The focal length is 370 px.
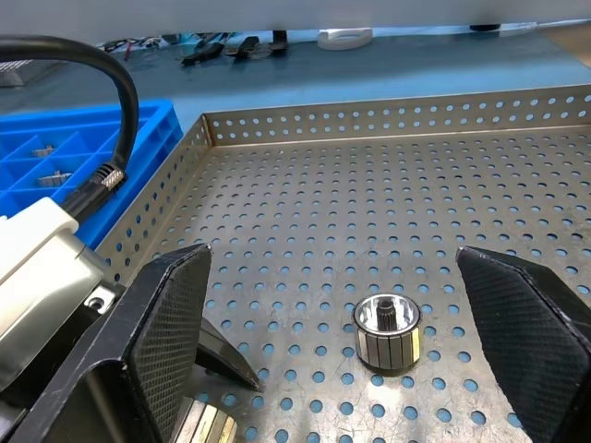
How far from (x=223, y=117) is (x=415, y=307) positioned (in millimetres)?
298

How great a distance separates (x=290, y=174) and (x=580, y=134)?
0.274 meters

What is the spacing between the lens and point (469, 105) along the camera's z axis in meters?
0.358

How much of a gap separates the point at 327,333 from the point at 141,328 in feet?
0.537

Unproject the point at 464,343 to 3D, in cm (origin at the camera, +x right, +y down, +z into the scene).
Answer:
(9.4, 6.4, 19.5)

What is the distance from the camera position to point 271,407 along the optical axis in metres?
0.185

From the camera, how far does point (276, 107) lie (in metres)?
0.384

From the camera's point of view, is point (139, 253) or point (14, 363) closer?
point (14, 363)

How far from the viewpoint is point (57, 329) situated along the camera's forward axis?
107 millimetres

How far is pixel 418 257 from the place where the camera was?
247mm

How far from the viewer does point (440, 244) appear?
0.253 metres

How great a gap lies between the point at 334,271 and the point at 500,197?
148 mm

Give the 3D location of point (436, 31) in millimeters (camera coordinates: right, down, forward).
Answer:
(253, -337, 623)

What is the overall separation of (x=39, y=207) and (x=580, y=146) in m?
0.402

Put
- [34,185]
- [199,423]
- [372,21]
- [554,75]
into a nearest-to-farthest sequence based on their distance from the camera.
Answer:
1. [199,423]
2. [34,185]
3. [554,75]
4. [372,21]

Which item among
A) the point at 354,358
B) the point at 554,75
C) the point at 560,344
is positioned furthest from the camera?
the point at 554,75

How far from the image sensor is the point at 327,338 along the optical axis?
8.28 inches

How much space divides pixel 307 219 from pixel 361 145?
12.7 cm

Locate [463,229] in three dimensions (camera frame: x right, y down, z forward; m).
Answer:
(0.124, 0.003, 0.261)

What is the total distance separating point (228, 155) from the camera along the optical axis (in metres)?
0.399

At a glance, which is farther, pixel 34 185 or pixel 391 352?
pixel 34 185

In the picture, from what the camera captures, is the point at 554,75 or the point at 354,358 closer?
the point at 354,358

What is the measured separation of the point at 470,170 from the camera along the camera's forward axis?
0.315 meters
